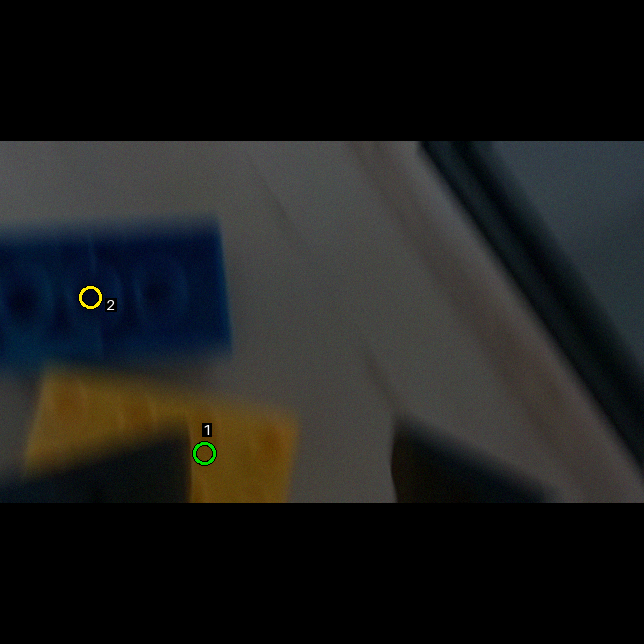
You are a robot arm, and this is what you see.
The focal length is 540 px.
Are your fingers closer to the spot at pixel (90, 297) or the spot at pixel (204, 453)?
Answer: the spot at pixel (204, 453)
